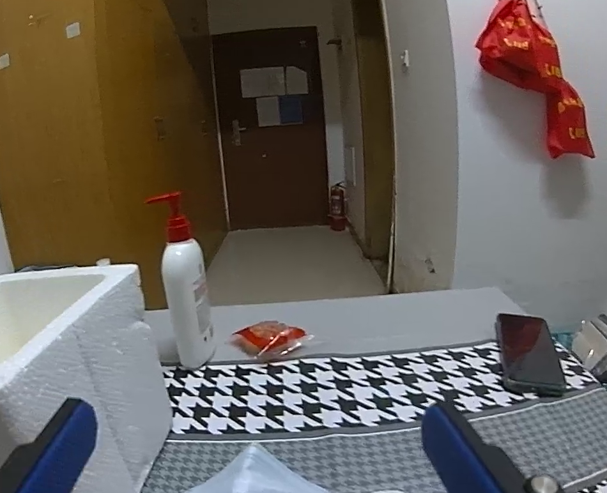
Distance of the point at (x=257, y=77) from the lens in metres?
3.58
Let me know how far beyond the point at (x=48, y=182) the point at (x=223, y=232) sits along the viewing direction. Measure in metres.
2.35
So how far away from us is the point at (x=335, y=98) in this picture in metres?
3.67
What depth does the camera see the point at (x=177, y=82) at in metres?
2.33
